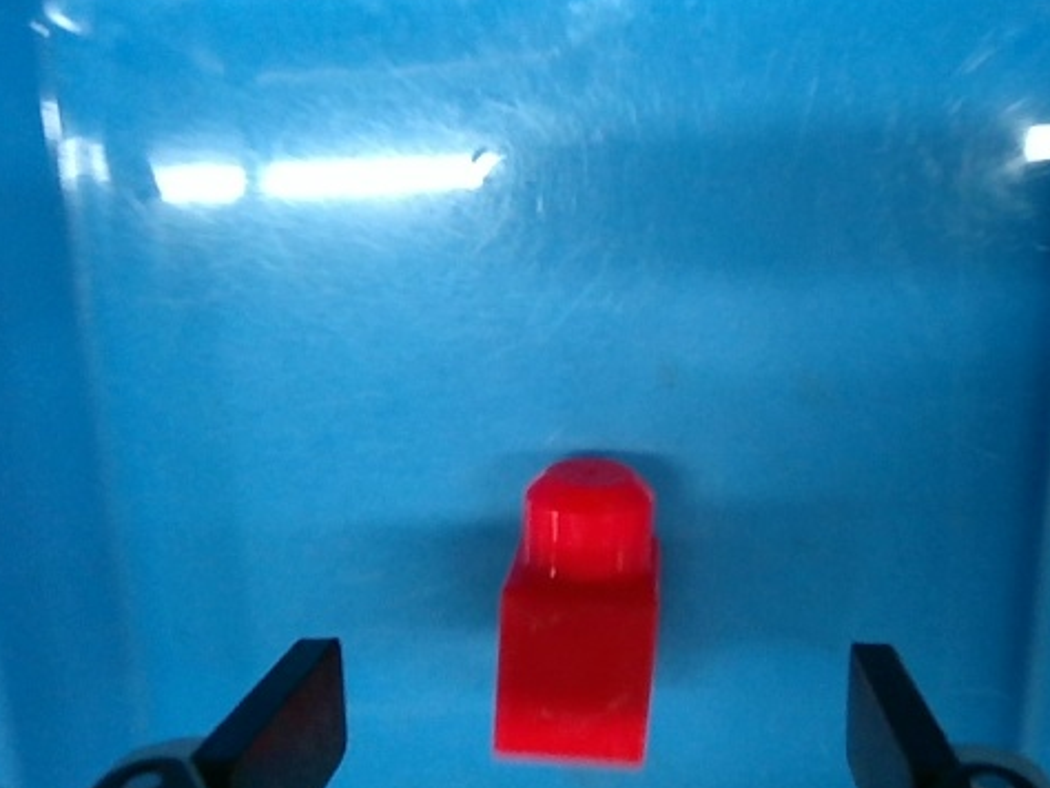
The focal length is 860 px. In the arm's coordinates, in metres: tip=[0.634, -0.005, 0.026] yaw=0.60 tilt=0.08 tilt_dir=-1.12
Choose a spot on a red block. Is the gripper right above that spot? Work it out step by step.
Red block: pixel (583, 609)
Going straight down, the gripper lands at: (596, 686)
Error right in the image ≈ -0.001 m
Error up in the image ≈ 0.016 m
Image right, in the arm's axes = (cos(yaw), sin(yaw)) = (cos(0.60), sin(0.60)) = (0.825, 0.565)
Image up, in the arm's axes = (-sin(yaw), cos(yaw)) = (-0.565, 0.825)
Move = error right × image right + error up × image up = -0.001 × (0.825, 0.565) + 0.016 × (-0.565, 0.825) = (-0.010, 0.013) m
Goal = tip + move = (0.634, -0.005) + (-0.010, 0.013) = (0.624, 0.008) m
Distance to move = √((-0.010)² + 0.013²) = 0.016 m
Lined up (within 0.02 m)? 0.016 < 0.02, so yes
